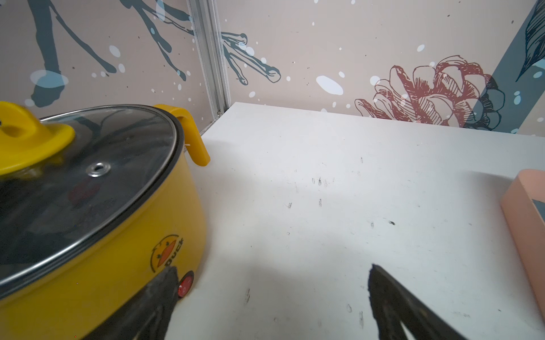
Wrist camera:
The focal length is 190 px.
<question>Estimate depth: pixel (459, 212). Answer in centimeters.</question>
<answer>23.3 cm.</answer>
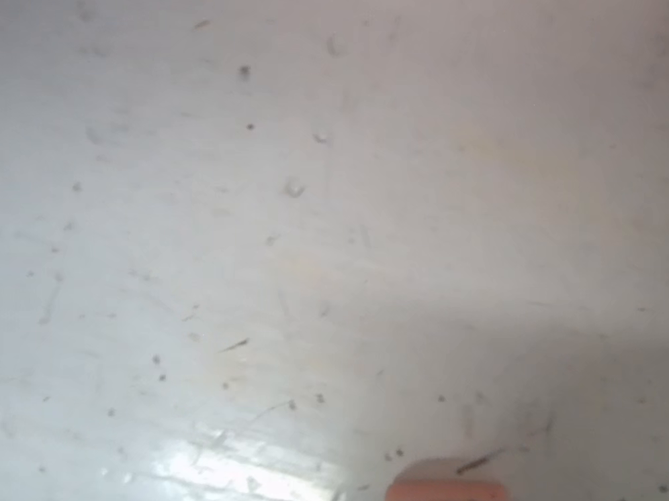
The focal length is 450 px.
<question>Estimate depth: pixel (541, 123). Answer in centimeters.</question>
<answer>8.8 cm.</answer>
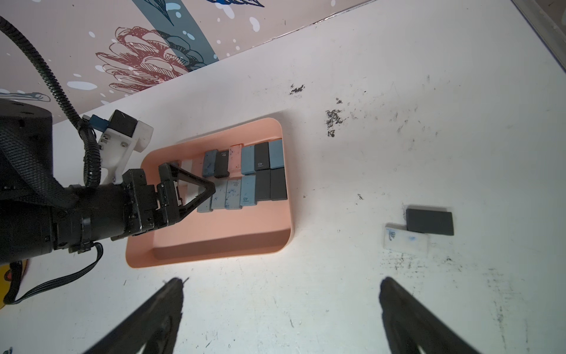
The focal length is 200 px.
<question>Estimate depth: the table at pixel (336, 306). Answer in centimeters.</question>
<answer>24.1 cm.</answer>
